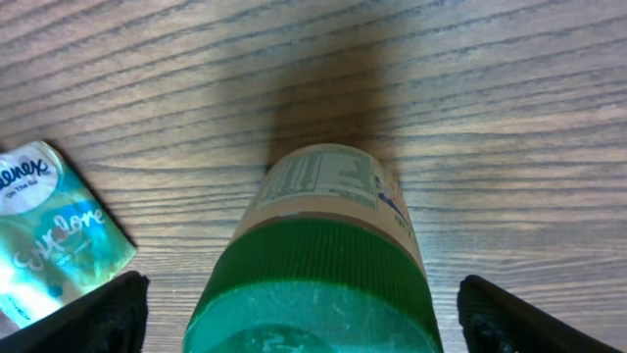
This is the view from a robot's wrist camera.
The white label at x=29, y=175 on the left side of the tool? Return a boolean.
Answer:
true
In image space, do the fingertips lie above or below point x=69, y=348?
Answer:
In the image, the fingertips are above point x=69, y=348.
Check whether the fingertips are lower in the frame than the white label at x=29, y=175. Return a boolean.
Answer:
True.
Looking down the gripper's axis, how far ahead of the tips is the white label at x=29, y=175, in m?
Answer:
Around 0.054 m to go.
